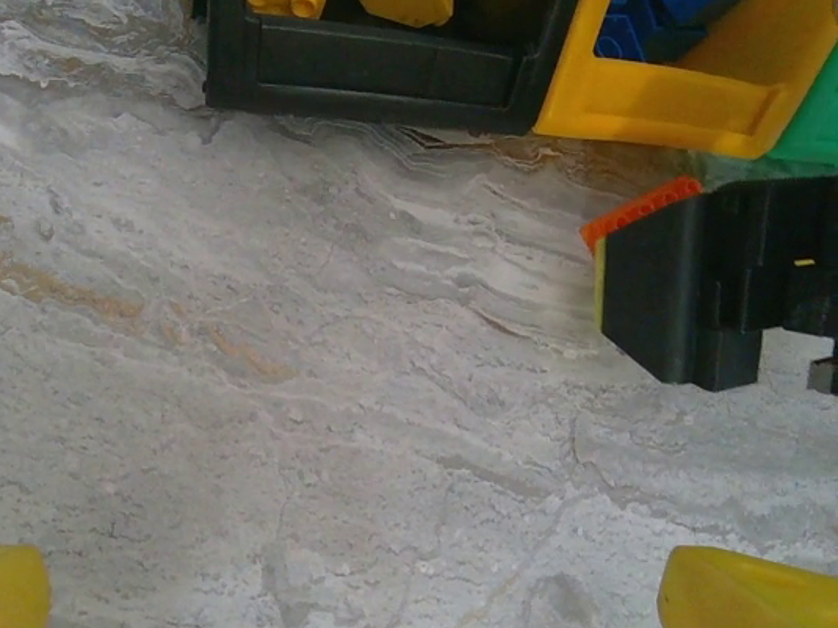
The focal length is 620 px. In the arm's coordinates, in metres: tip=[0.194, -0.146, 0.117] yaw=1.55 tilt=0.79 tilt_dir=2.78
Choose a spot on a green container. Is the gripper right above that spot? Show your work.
Green container: at (812, 133)
Spot straight below the gripper: (244, 557)
Offset right in the picture ~ 0.229 m
Offset up in the picture ~ 0.170 m
Picture right, in the arm's axes = (cos(yaw), sin(yaw)) = (cos(1.55), sin(1.55)) = (0.021, 1.000)
Picture up, in the arm's axes = (-sin(yaw), cos(yaw)) = (-1.000, 0.021)
Move = offset right * picture right + offset up * picture up = 0.229 * (0.021, 1.000) + 0.170 * (-1.000, 0.021) = (-0.165, 0.233) m
New position = tip + move = (0.194, -0.146) + (-0.165, 0.233) = (0.029, 0.087) m
Distance to move = sqrt((-0.165)**2 + 0.233**2) = 0.286 m
Lined up (within 0.02 m)? 0.286 >= 0.02, so no
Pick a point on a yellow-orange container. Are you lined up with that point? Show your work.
Yellow-orange container: at (729, 99)
Spot straight below the gripper: (244, 557)
Offset right in the picture ~ 0.179 m
Offset up in the picture ~ 0.174 m
Picture right, in the arm's axes = (cos(yaw), sin(yaw)) = (cos(1.55), sin(1.55)) = (0.021, 1.000)
Picture up, in the arm's axes = (-sin(yaw), cos(yaw)) = (-1.000, 0.021)
Move = offset right * picture right + offset up * picture up = 0.179 * (0.021, 1.000) + 0.174 * (-1.000, 0.021) = (-0.170, 0.183) m
New position = tip + move = (0.194, -0.146) + (-0.170, 0.183) = (0.024, 0.037) m
Distance to move = sqrt((-0.170)**2 + 0.183**2) = 0.250 m
Lined up (within 0.02 m)? 0.250 >= 0.02, so no
